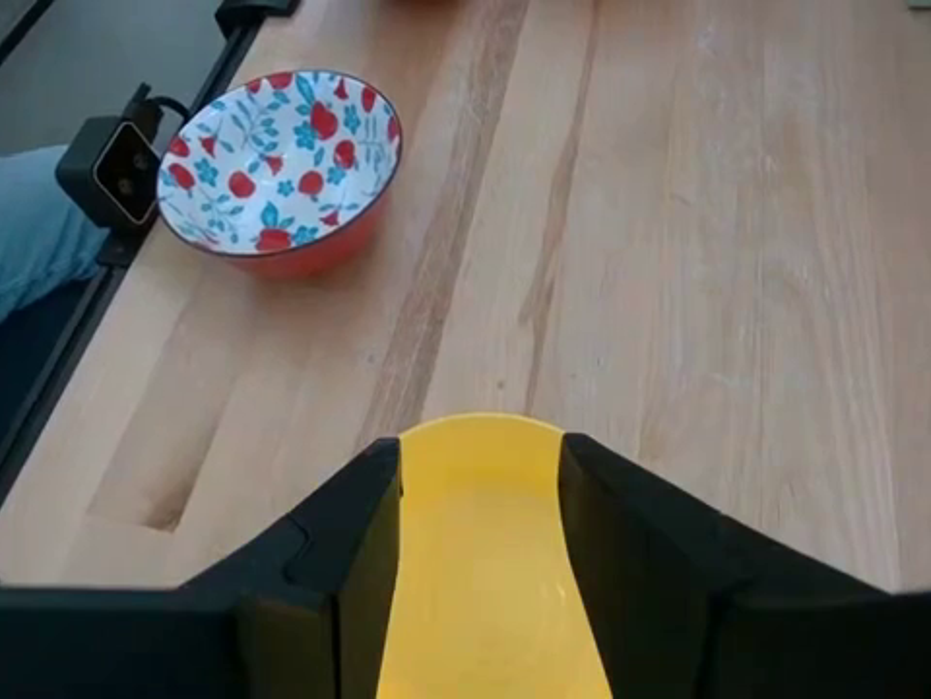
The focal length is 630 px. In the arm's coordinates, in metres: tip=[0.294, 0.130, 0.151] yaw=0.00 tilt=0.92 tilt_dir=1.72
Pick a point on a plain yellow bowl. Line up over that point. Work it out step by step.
Plain yellow bowl: at (491, 637)
Spot straight below the gripper: (516, 605)
Gap right in the picture ≈ -0.009 m
Gap up in the picture ≈ -0.011 m
Picture right, in the arm's axes = (cos(yaw), sin(yaw)) = (cos(0.00), sin(0.00)) = (1.000, 0.000)
Picture up, in the arm's axes = (-sin(yaw), cos(yaw)) = (0.000, 1.000)
Move = gap right × picture right + gap up × picture up = -0.009 × (1.000, 0.000) + (-0.011) × (0.000, 1.000) = (-0.009, -0.011) m
Goal = tip + move = (0.294, 0.130) + (-0.009, -0.011) = (0.285, 0.119) m
Length of the move = √((-0.009)² + (-0.011)²) = 0.014 m
Lined up before the move (within 0.02 m)? 0.014 < 0.02, so yes
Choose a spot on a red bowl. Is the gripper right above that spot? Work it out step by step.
Red bowl: at (280, 164)
Spot straight below the gripper: (516, 605)
Gap right in the picture ≈ -0.109 m
Gap up in the picture ≈ 0.227 m
Picture right, in the arm's axes = (cos(yaw), sin(yaw)) = (cos(0.00), sin(0.00)) = (1.000, 0.000)
Picture up, in the arm's axes = (-sin(yaw), cos(yaw)) = (0.000, 1.000)
Move = gap right × picture right + gap up × picture up = -0.109 × (1.000, 0.000) + 0.227 × (0.000, 1.000) = (-0.109, 0.227) m
Goal = tip + move = (0.294, 0.130) + (-0.109, 0.227) = (0.185, 0.357) m
Length of the move = √((-0.109)² + 0.227²) = 0.252 m
Lined up (within 0.02 m)? 0.252 ≥ 0.02, so no
